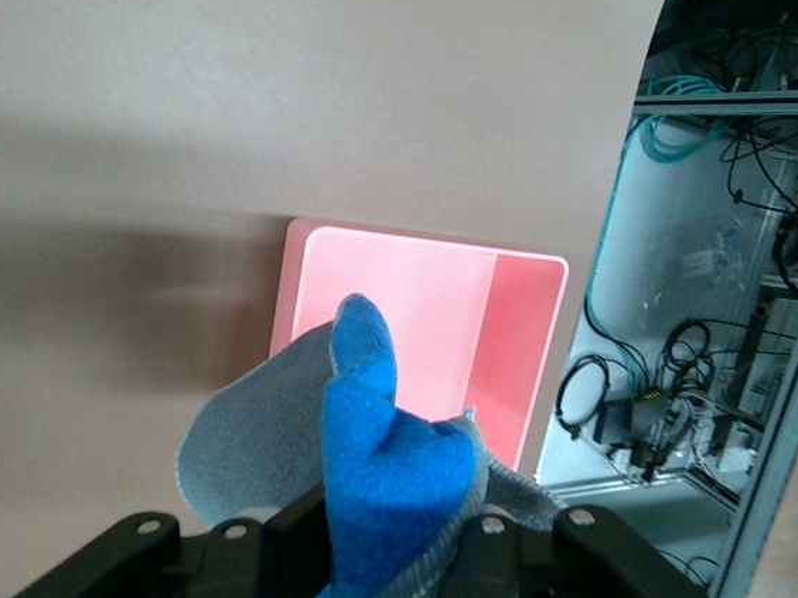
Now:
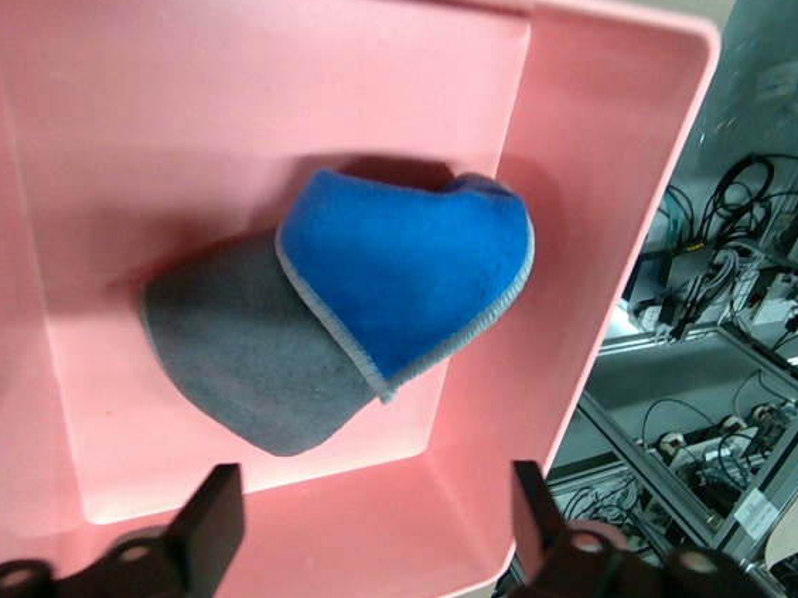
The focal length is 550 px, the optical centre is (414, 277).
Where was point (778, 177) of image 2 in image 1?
[715, 338]
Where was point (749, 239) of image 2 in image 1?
[699, 390]
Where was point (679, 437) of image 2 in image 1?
hidden
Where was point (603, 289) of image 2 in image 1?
[533, 370]
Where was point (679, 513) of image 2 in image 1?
out of view
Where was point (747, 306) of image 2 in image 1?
[711, 453]
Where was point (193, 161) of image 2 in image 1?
hidden
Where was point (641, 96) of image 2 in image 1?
[543, 284]
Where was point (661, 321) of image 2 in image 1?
[631, 464]
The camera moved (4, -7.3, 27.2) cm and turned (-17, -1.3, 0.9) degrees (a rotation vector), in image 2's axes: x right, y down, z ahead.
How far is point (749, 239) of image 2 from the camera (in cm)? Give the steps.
Match in image 1: (699, 390)
Lens distortion: small
Without the rotation = (699, 390) rotated by (17, 1.3, -0.9) degrees = (711, 221)
Shift in x = 711 - 749 = -38 px
Pixels from centre = 711 - 414 = 297 px
Depth = (focal length × move right - pixels from centre × move ahead) / shift = (550 × 4 - 297 × 27.2) / (-38) = (2200 - 8078.4) / (-38) = -5878.4 / (-38) = 154.7 cm
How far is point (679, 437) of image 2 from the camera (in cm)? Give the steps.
Match in image 1: hidden, so can't triangulate
Estimated depth ≈ 222.7 cm
